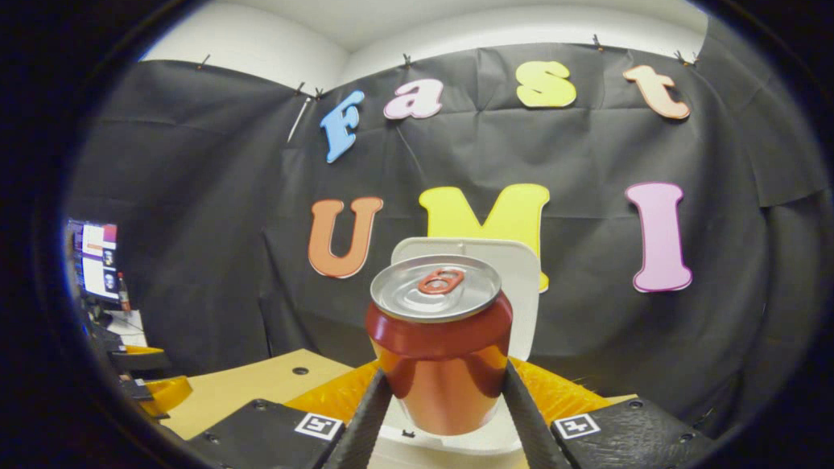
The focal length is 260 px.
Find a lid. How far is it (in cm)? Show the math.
Location: (434, 288)
Edges: (370, 288), (500, 288)
Apparent span = 500 − 370 = 130 px
Actual span ≈ 5.3 cm
Depth = focal length × actual span ÷ apparent span = 260 × 5.3 ÷ 130 = 10.6 cm
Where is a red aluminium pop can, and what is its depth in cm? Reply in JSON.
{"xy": [437, 322], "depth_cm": 8.6}
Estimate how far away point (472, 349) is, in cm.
8.8
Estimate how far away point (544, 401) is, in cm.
8.7
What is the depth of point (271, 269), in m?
0.867
